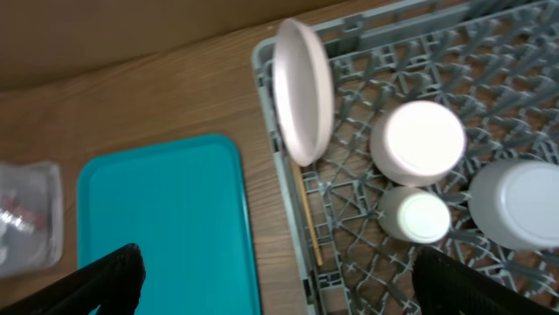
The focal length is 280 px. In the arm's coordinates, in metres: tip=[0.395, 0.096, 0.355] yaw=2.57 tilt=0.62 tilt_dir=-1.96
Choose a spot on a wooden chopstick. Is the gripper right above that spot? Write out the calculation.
Wooden chopstick: pixel (307, 214)
Spot straight below the gripper: (307, 219)
Gap right in the picture ≈ 0.002 m
Gap up in the picture ≈ 0.007 m
Picture right, in the arm's axes = (cos(yaw), sin(yaw)) = (cos(2.57), sin(2.57)) = (-0.841, 0.541)
Picture up, in the arm's axes = (-sin(yaw), cos(yaw)) = (-0.541, -0.841)
Move = gap right × picture right + gap up × picture up = 0.002 × (-0.841, 0.541) + 0.007 × (-0.541, -0.841) = (-0.005, -0.005) m
Goal = tip + move = (0.395, 0.096) + (-0.005, -0.005) = (0.390, 0.091) m
Distance to move = √((-0.005)² + (-0.005)²) = 0.007 m
Lined up (within 0.02 m)? 0.007 < 0.02, so yes
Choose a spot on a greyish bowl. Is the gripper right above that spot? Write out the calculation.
Greyish bowl: pixel (520, 201)
Spot straight below the gripper: (307, 219)
Gap right in the picture ≈ 0.249 m
Gap up in the picture ≈ 0.025 m
Picture right, in the arm's axes = (cos(yaw), sin(yaw)) = (cos(2.57), sin(2.57)) = (-0.841, 0.541)
Picture up, in the arm's axes = (-sin(yaw), cos(yaw)) = (-0.541, -0.841)
Move = gap right × picture right + gap up × picture up = 0.249 × (-0.841, 0.541) + 0.025 × (-0.541, -0.841) = (-0.223, 0.114) m
Goal = tip + move = (0.395, 0.096) + (-0.223, 0.114) = (0.172, 0.210) m
Distance to move = √((-0.223)² + 0.114²) = 0.250 m
Lined up (within 0.02 m)? 0.250 ≥ 0.02, so no
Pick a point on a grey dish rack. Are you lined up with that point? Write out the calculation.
Grey dish rack: pixel (260, 65)
Spot straight below the gripper: (307, 219)
Gap right in the picture ≈ -0.061 m
Gap up in the picture ≈ 0.217 m
Picture right, in the arm's axes = (cos(yaw), sin(yaw)) = (cos(2.57), sin(2.57)) = (-0.841, 0.541)
Picture up, in the arm's axes = (-sin(yaw), cos(yaw)) = (-0.541, -0.841)
Move = gap right × picture right + gap up × picture up = -0.061 × (-0.841, 0.541) + 0.217 × (-0.541, -0.841) = (-0.066, -0.215) m
Goal = tip + move = (0.395, 0.096) + (-0.066, -0.215) = (0.329, -0.119) m
Distance to move = √((-0.066)² + (-0.215)²) = 0.225 m
Lined up (within 0.02 m)? 0.225 ≥ 0.02, so no
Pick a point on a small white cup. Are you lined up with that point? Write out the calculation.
Small white cup: pixel (415, 217)
Spot straight below the gripper: (307, 219)
Gap right in the picture ≈ 0.127 m
Gap up in the picture ≈ 0.007 m
Picture right, in the arm's axes = (cos(yaw), sin(yaw)) = (cos(2.57), sin(2.57)) = (-0.841, 0.541)
Picture up, in the arm's axes = (-sin(yaw), cos(yaw)) = (-0.541, -0.841)
Move = gap right × picture right + gap up × picture up = 0.127 × (-0.841, 0.541) + 0.007 × (-0.541, -0.841) = (-0.111, 0.063) m
Goal = tip + move = (0.395, 0.096) + (-0.111, 0.063) = (0.284, 0.159) m
Distance to move = √((-0.111)² + 0.063²) = 0.128 m
Lined up (within 0.02 m)? 0.128 ≥ 0.02, so no
